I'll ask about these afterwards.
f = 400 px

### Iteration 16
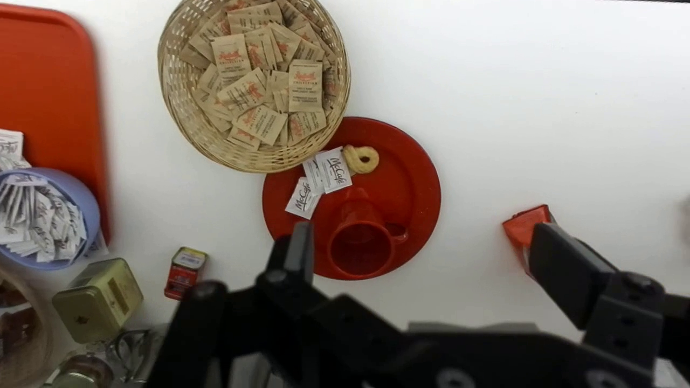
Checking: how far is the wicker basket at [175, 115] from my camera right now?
18.6 inches.
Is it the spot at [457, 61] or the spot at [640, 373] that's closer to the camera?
The spot at [640, 373].

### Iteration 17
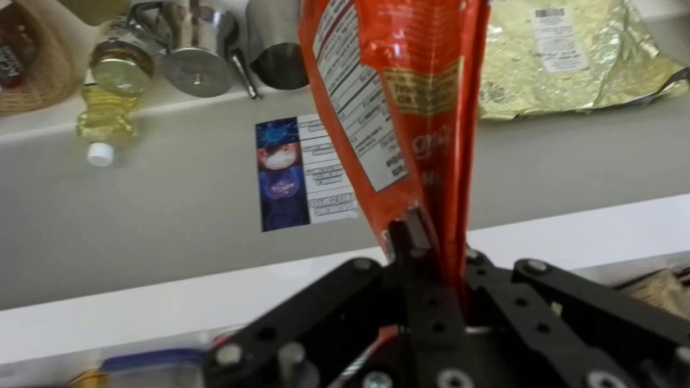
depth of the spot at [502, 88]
21.5 inches.
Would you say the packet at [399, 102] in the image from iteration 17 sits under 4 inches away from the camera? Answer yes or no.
No.
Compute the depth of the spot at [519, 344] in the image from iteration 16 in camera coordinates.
3.6 inches.

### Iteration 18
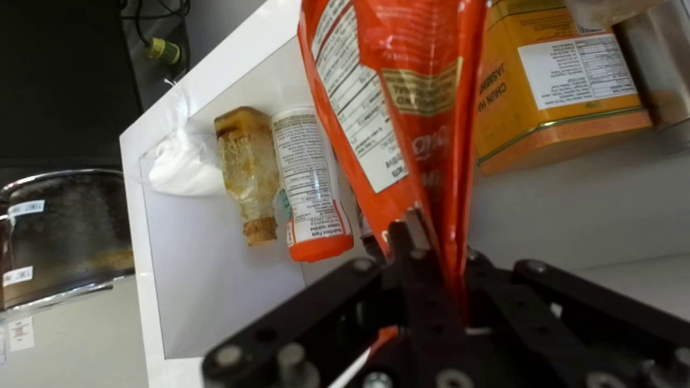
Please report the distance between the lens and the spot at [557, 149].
10.8 inches.
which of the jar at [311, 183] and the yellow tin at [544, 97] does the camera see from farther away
The jar.
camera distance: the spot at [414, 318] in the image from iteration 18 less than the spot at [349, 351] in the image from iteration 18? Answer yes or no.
Yes.

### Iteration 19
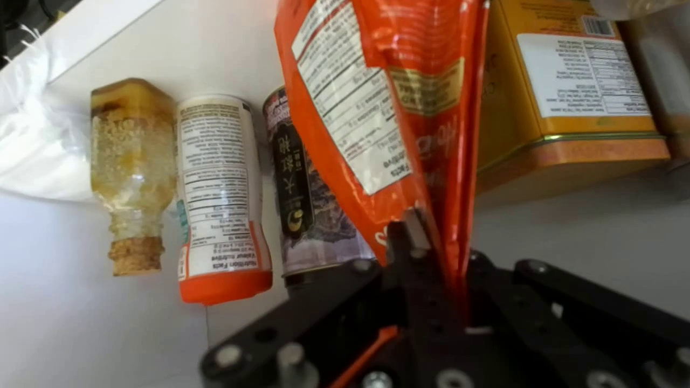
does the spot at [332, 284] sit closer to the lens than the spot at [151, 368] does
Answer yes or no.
Yes.
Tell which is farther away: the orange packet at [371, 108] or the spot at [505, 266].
The spot at [505, 266].
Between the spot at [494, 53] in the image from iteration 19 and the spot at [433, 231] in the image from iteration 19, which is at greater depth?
The spot at [494, 53] in the image from iteration 19.
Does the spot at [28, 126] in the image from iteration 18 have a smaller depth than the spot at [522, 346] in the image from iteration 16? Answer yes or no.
No.
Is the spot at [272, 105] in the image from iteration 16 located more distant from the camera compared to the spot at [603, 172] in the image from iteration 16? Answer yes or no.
No.
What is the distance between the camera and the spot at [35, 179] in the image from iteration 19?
11.0 inches.
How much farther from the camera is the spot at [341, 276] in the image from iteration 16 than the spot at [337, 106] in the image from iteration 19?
18.5 inches.
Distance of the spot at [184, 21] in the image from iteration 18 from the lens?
29.3 inches.
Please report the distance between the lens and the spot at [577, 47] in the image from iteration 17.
22.2 inches.
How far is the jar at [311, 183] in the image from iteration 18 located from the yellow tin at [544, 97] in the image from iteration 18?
7.8 inches.
